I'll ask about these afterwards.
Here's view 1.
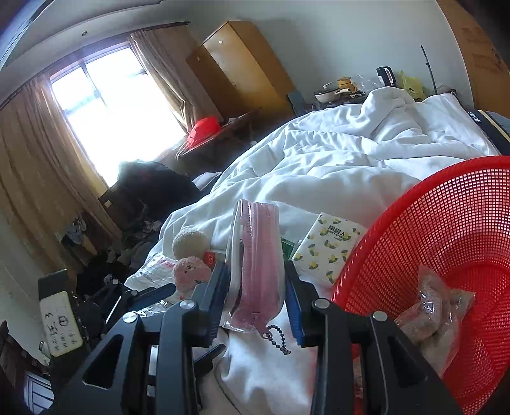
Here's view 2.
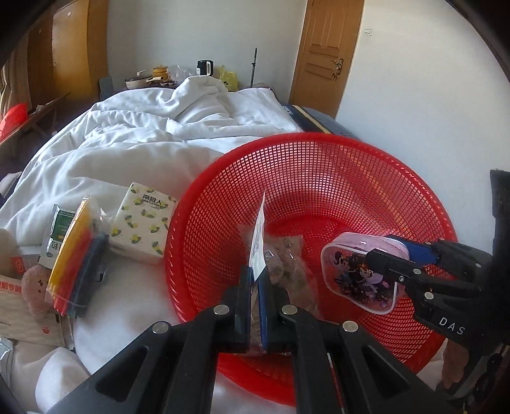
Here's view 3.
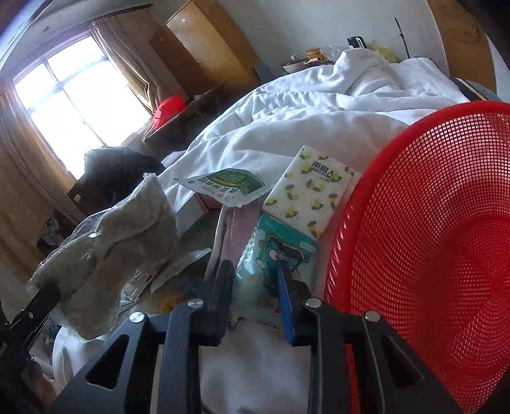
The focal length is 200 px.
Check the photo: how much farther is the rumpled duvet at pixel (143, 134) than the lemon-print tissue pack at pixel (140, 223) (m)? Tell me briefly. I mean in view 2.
Around 0.215 meters deeper.
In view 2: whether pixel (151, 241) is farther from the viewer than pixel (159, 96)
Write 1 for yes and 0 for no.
0
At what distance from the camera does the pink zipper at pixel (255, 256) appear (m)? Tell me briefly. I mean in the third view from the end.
About 0.113 meters.
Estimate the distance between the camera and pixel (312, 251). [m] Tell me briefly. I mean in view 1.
0.205 meters or so.
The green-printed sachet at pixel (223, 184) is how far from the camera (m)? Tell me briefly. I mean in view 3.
About 0.184 meters from the camera.
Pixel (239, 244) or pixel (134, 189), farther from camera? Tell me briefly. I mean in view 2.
Farther: pixel (239, 244)
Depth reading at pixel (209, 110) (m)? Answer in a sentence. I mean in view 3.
The depth is 1.618 meters.
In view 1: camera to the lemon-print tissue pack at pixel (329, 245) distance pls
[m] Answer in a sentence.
It's 0.203 meters away.
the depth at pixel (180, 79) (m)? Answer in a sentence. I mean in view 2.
I'd say 1.420 meters.
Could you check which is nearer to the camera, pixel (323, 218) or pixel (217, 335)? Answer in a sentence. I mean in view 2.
Pixel (217, 335) is nearer.
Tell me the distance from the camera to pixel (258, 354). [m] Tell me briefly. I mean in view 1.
About 0.145 meters from the camera.
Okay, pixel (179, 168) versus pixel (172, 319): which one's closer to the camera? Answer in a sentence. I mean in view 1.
It looks like pixel (172, 319) is nearer.
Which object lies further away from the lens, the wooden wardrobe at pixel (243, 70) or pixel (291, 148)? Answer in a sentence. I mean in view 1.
The wooden wardrobe at pixel (243, 70) lies farther out.
